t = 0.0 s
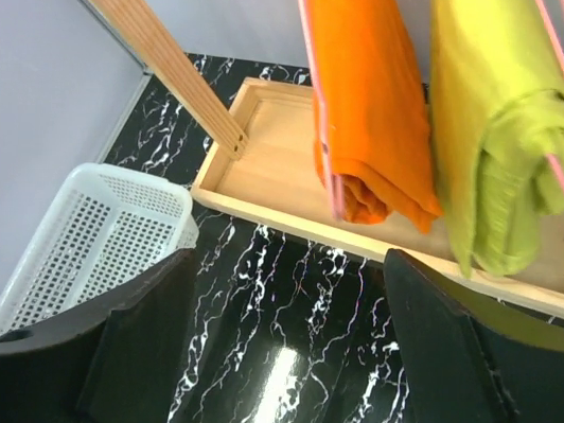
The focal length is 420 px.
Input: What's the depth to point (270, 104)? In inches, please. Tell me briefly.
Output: The depth is 29.6 inches.
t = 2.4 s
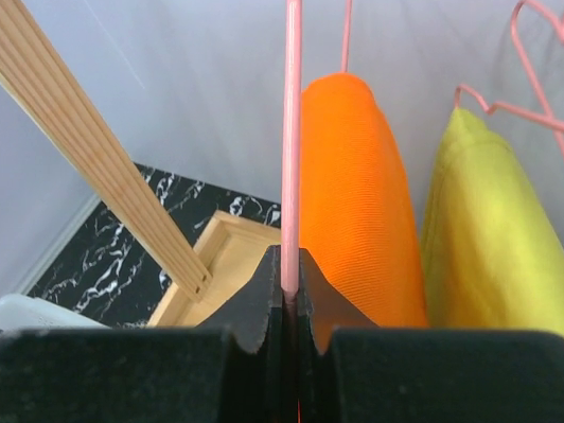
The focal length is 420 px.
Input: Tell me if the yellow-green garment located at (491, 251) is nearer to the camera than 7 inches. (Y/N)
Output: N
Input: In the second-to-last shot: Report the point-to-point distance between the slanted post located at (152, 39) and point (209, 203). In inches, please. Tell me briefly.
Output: Just about 10.7 inches.
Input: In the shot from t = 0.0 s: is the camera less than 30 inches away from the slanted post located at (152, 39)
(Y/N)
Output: Y
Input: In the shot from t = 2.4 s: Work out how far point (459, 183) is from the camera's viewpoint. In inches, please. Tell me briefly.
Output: Close to 11.4 inches.
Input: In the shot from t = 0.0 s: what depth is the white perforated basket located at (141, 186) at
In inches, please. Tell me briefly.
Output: Roughly 26.3 inches.
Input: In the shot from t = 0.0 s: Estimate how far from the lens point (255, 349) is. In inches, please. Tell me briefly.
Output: It's 23.8 inches away.
